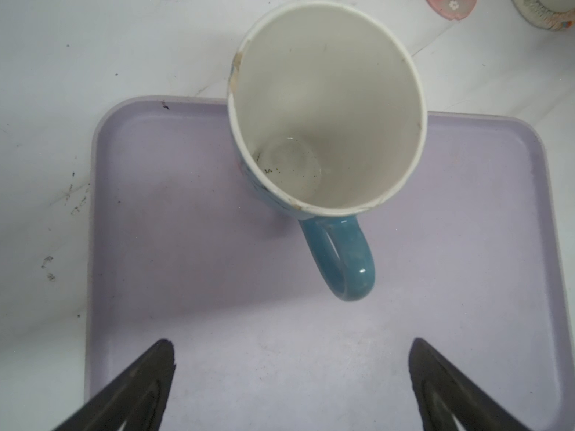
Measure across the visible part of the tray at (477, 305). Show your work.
Actual size ≈ 38.7 cm
Opposite edges: (88, 268), (561, 268)
Size in pixels = 561 - 88 = 473 px
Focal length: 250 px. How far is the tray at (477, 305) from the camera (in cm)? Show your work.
Distance = focal length * actual size / size in pixels = 250 * 38.7 / 473 = 20.5 cm
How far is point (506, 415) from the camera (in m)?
0.06
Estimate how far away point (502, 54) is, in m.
0.26
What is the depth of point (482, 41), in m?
0.25
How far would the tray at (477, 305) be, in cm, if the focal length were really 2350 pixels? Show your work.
Distance = focal length * actual size / size in pixels = 2350 * 38.7 / 473 = 192.3 cm
